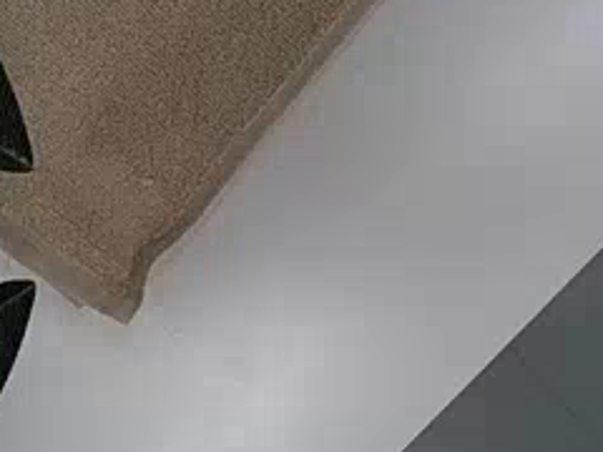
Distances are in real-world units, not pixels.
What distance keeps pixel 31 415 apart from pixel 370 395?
18.6 cm

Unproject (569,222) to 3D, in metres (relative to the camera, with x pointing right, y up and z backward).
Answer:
(0.149, 0.002, -0.333)

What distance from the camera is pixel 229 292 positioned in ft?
0.910

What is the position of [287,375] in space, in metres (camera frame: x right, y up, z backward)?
(-0.009, -0.082, -0.301)

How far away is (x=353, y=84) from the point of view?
270mm

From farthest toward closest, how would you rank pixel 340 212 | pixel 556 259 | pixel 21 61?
pixel 556 259 → pixel 340 212 → pixel 21 61

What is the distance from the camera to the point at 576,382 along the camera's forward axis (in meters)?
1.533

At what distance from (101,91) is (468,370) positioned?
0.849 ft

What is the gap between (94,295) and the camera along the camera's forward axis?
0.241 meters

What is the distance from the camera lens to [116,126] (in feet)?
0.762

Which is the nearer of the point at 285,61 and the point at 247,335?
the point at 285,61

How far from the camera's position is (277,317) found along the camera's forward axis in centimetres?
29.0

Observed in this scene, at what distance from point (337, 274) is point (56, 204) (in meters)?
0.147

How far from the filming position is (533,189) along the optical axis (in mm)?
319

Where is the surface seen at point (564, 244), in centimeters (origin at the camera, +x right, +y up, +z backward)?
(14.8, -1.1, -33.6)

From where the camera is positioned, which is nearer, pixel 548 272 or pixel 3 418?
pixel 3 418

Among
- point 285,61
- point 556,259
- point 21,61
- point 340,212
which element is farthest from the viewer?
point 556,259

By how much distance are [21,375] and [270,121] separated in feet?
0.571

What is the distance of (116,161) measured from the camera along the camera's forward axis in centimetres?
23.7

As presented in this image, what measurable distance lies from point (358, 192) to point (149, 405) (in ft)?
0.512

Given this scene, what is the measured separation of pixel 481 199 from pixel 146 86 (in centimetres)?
18.6

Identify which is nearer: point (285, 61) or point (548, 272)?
point (285, 61)

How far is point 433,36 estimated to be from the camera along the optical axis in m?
0.277
